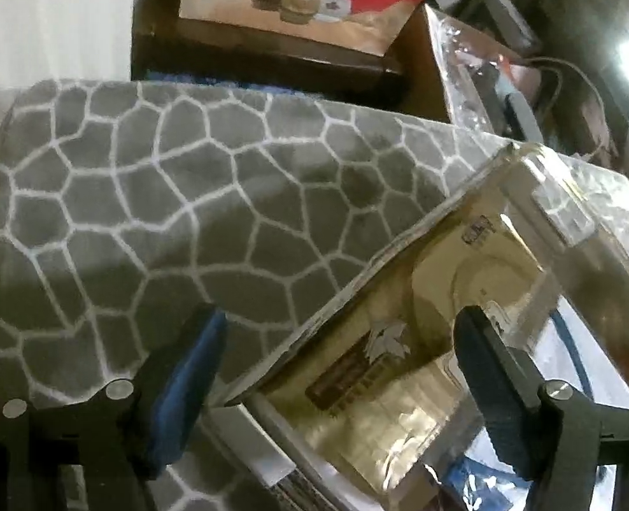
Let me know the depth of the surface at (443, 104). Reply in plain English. The distance from the camera to the surface at (443, 104) comes out to 49.4cm.
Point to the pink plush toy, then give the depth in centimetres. No pink plush toy in view, so I can't say.
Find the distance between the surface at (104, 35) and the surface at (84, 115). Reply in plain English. The surface at (104, 35) and the surface at (84, 115) sit about 19.3cm from each other.
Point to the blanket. (153, 195)
